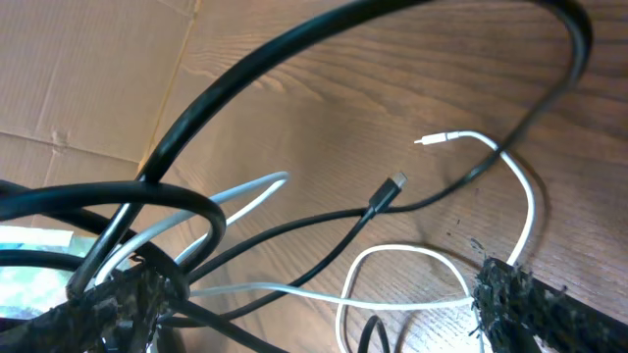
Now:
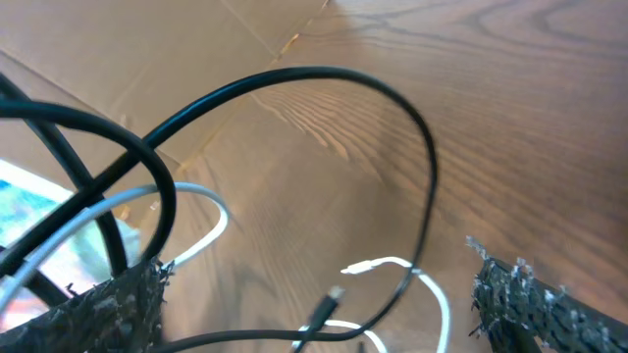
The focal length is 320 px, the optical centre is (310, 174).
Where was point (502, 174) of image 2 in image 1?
[433, 41]
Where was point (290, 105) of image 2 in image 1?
[219, 60]
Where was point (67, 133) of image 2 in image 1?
out of view
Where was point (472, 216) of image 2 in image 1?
[414, 97]
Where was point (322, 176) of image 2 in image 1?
[265, 118]
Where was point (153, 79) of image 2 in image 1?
[68, 83]
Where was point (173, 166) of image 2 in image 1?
[132, 167]
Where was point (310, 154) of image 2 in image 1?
[249, 101]
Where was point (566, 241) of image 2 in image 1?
[509, 84]
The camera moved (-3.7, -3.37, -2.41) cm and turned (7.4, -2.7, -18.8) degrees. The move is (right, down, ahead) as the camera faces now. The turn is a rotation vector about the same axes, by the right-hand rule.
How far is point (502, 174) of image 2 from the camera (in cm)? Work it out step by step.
Same point in image 1: (433, 41)
Lens distortion: small
Without the rotation = (433, 41) rotated by (-7.4, 2.7, 18.8) degrees = (475, 132)
Parallax in y = 132 - 174 = -42 px
Pixels from centre = 132 - 174 = -42 px
Depth = (focal length × move down - pixels from centre × move ahead) / parallax = (320 × (-3.37) - (-42) × (-2.41)) / (-42) = (-1078.4 - 101.22) / (-42) = -1179.62 / (-42) = 28.1 cm
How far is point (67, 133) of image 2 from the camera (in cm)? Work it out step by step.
Same point in image 1: out of view, so can't triangulate
Depth by eye ≈ 71.6 cm
